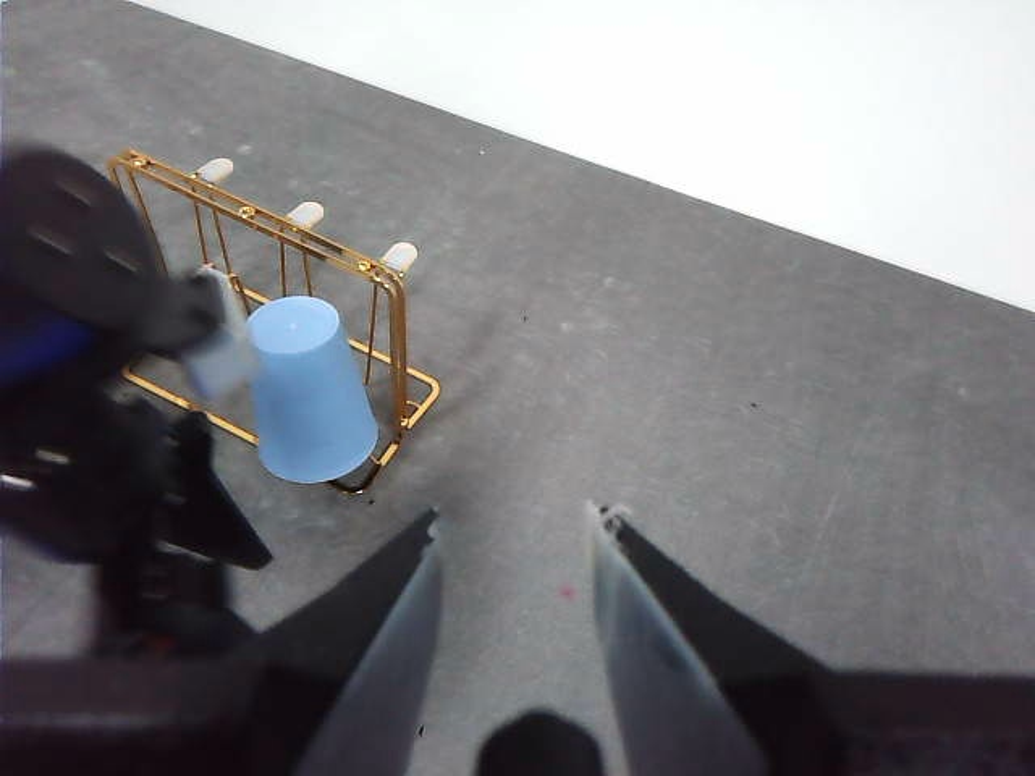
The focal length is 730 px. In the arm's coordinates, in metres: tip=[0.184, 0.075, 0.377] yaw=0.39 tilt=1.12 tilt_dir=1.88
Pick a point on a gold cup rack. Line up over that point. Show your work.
Gold cup rack: pixel (246, 214)
Going straight down, the gripper lands: below the picture
Gap right in the picture ≈ -0.153 m
Gap up in the picture ≈ 0.323 m
Picture right, in the arm's axes = (cos(yaw), sin(yaw)) = (cos(0.39), sin(0.39)) = (0.925, 0.380)
Picture up, in the arm's axes = (-sin(yaw), cos(yaw)) = (-0.380, 0.925)
Move = gap right * picture right + gap up * picture up = -0.153 * (0.925, 0.380) + 0.323 * (-0.380, 0.925) = (-0.264, 0.241) m
Target = tip + move = (0.184, 0.075) + (-0.264, 0.241) = (-0.080, 0.316) m
Length of the move = sqrt((-0.264)^2 + 0.241^2) = 0.357 m
Lined up before the move (within 0.02 m)? 0.357 >= 0.02, so no
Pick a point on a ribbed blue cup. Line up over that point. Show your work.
Ribbed blue cup: pixel (311, 393)
Going straight down, the gripper lands: below the picture
Gap right in the picture ≈ -0.096 m
Gap up in the picture ≈ 0.227 m
Picture right, in the arm's axes = (cos(yaw), sin(yaw)) = (cos(0.39), sin(0.39)) = (0.925, 0.380)
Picture up, in the arm's axes = (-sin(yaw), cos(yaw)) = (-0.380, 0.925)
Move = gap right * picture right + gap up * picture up = -0.096 * (0.925, 0.380) + 0.227 * (-0.380, 0.925) = (-0.175, 0.173) m
Target = tip + move = (0.184, 0.075) + (-0.175, 0.173) = (0.009, 0.248) m
Length of the move = sqrt((-0.175)^2 + 0.173^2) = 0.246 m
Lined up before the move (within 0.02 m)? 0.246 >= 0.02, so no
